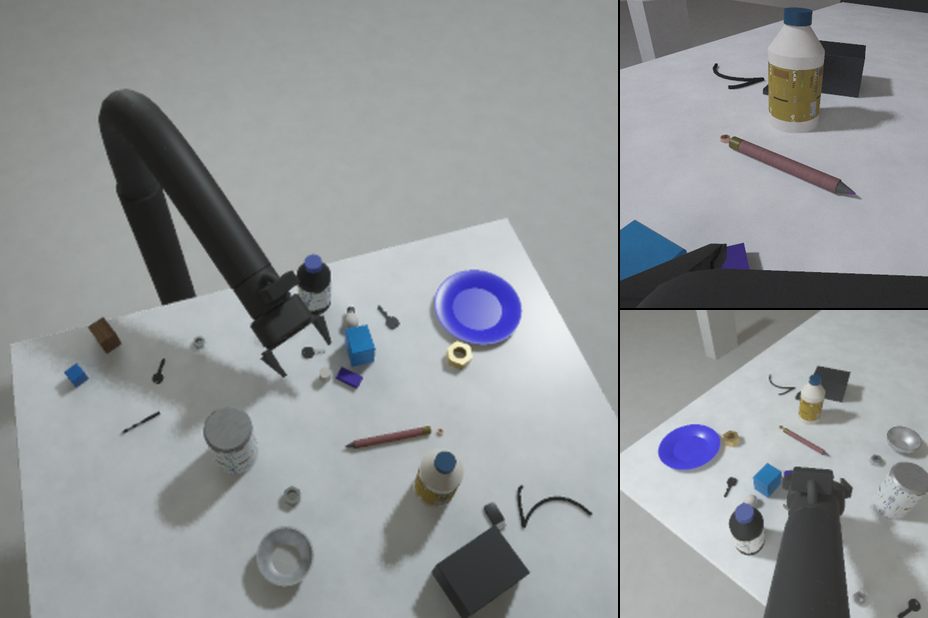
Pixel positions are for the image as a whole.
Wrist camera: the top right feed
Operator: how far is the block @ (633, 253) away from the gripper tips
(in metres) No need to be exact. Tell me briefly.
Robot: The distance from the fingertips to the block @ (633, 253) is 0.11 metres.
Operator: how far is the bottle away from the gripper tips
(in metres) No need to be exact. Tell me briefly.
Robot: The distance from the fingertips to the bottle is 0.24 metres.
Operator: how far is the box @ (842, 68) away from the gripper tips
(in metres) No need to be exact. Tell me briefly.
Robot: The distance from the fingertips to the box @ (842, 68) is 0.36 metres.
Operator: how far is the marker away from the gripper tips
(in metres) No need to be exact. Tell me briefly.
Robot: The distance from the fingertips to the marker is 0.17 metres.
